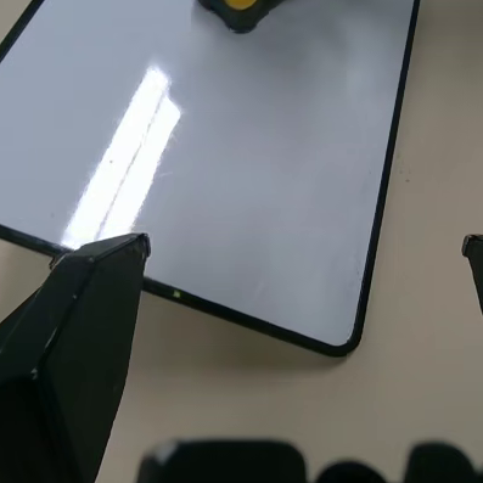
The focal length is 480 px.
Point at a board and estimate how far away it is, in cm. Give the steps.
Pixel: (245, 135)
Opposite edges: (17, 22), (392, 154)
Span in the image = √((392 - 17)² + (154 - 22)²) = 398 px
Actual span ≈ 15.8 cm
Depth = focal length · actual span / span in the image = 480 · 15.8 / 398 = 19.1 cm
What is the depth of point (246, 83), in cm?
20.0
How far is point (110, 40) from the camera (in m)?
0.18
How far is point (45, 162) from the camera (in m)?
0.15
